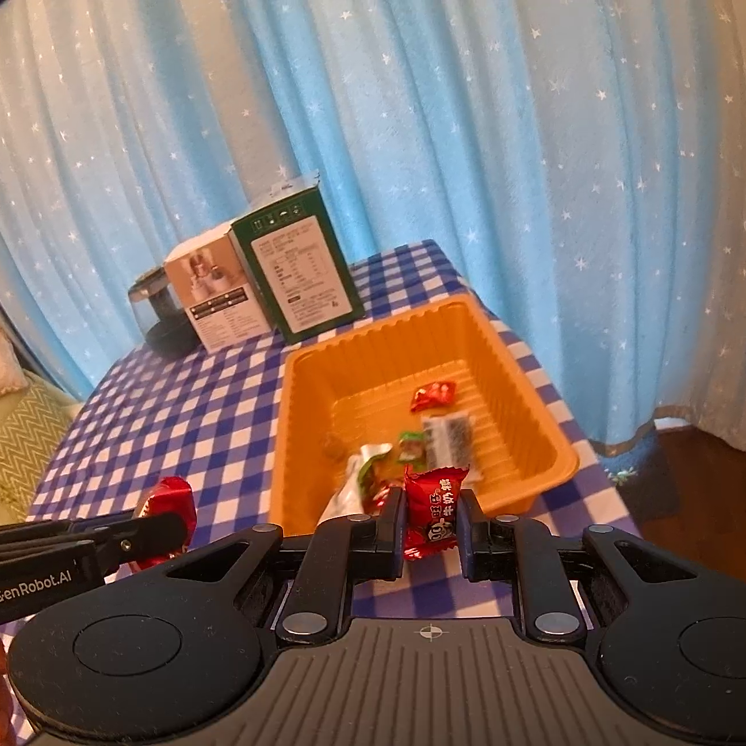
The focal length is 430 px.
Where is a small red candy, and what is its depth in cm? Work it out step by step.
Pixel: (432, 492)
Endpoints: (435, 552), (436, 469)
Apparent span = sqrt((436 - 435)^2 + (552 - 469)^2) = 83 px
Actual span: about 2.8 cm
Depth = focal length * actual span / apparent span = 430 * 2.8 / 83 = 14.5 cm
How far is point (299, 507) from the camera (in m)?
0.316
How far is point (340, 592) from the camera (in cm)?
6.6
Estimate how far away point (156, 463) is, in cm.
48.2
